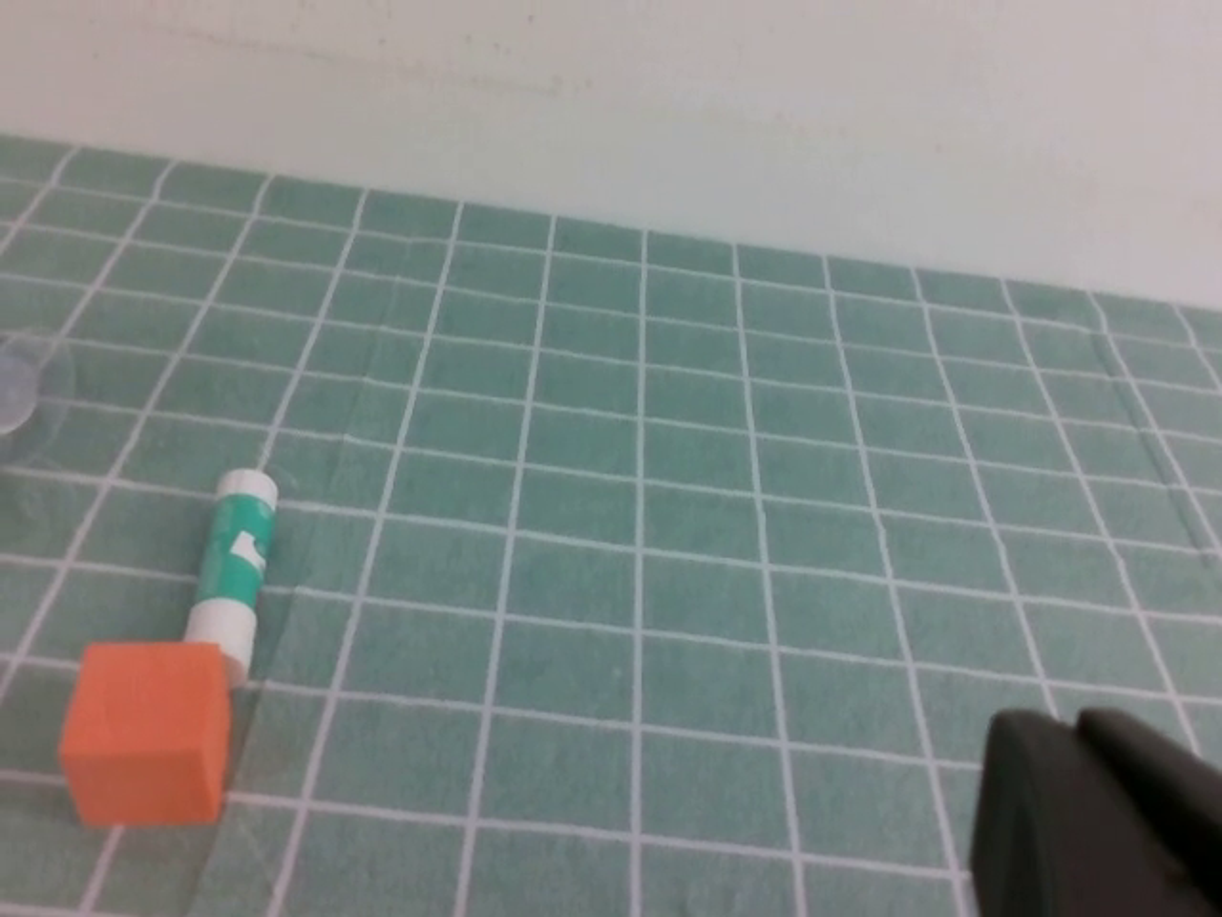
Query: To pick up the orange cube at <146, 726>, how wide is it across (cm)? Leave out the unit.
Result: 4
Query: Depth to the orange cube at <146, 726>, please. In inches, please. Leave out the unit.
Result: 12
